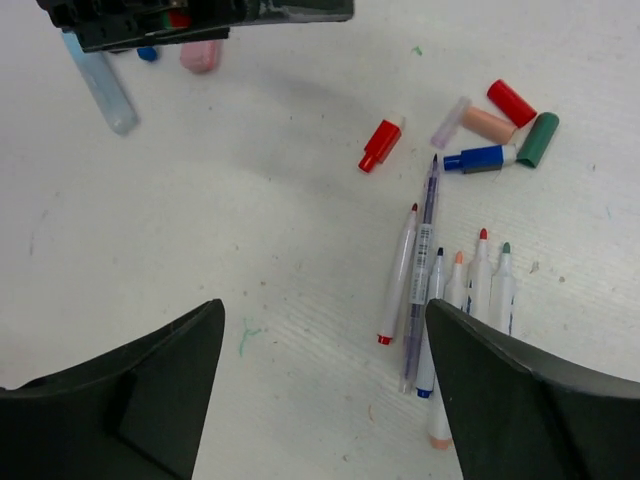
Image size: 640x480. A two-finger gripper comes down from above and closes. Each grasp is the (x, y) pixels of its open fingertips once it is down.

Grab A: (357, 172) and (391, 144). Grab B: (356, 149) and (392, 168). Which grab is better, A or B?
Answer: B

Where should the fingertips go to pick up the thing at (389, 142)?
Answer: [[357, 138], [402, 163]]

